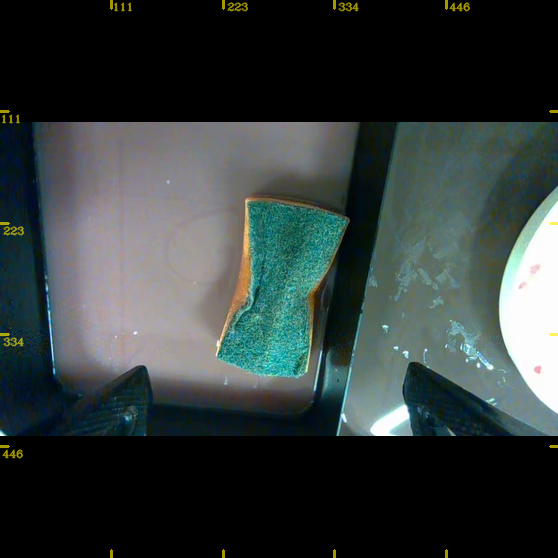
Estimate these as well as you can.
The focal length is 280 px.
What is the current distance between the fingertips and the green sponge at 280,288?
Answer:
Roughly 6 centimeters
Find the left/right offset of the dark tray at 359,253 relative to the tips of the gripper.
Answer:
Right 4 centimeters
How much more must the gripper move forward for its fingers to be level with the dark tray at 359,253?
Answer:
Roughly 7 centimeters
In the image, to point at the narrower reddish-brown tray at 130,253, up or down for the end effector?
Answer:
Up
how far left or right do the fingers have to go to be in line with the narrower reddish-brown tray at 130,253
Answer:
Left 9 centimeters
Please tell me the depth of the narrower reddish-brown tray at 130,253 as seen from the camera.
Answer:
Roughly 17 centimeters
